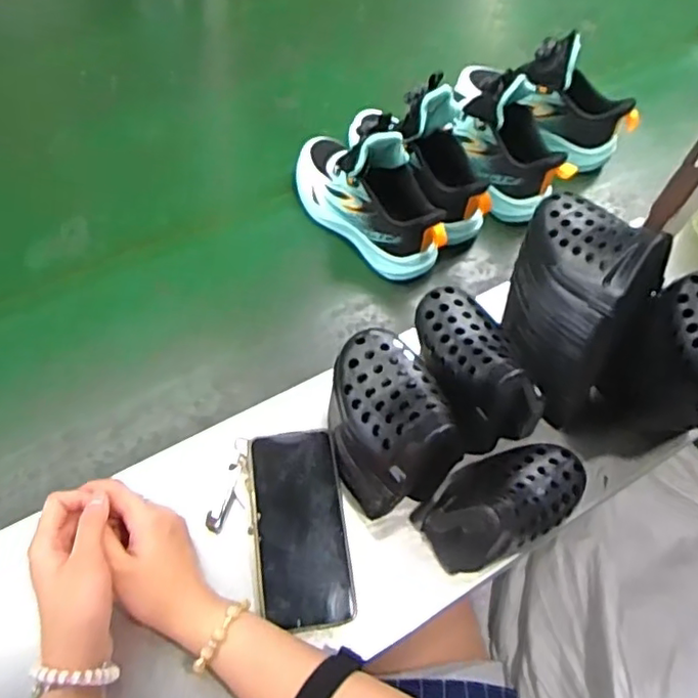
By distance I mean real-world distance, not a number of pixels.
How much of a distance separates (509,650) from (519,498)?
1.643 feet

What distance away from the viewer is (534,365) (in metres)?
0.578

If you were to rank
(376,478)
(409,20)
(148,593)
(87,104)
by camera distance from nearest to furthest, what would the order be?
(148,593), (376,478), (87,104), (409,20)

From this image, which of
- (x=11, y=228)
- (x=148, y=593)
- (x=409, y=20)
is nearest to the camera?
(x=148, y=593)

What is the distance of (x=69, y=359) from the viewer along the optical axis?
0.612 metres

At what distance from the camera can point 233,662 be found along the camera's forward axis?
17.09 inches

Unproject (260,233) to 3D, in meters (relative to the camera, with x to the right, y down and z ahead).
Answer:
(-0.103, -0.134, 0.726)

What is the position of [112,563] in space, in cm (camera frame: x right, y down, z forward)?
(-16.8, 15.2, 44.3)

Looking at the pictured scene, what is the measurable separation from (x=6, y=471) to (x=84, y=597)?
19.9 centimetres

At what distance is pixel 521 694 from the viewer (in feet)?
2.775

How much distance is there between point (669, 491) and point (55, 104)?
1.058 meters

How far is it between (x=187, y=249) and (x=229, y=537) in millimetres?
330

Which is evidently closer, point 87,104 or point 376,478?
point 376,478

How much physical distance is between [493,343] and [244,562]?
0.279 m

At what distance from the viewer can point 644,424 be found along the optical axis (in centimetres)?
59.2

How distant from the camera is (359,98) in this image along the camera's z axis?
860mm

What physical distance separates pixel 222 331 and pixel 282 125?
12.87 inches

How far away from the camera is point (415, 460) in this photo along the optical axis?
0.459 meters

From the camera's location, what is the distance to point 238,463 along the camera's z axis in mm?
539

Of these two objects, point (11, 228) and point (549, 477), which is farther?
point (11, 228)

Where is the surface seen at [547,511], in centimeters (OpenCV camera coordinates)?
(15.6, 12.8, 49.1)

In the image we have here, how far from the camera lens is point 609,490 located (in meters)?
0.576

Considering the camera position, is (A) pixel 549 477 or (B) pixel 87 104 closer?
(A) pixel 549 477
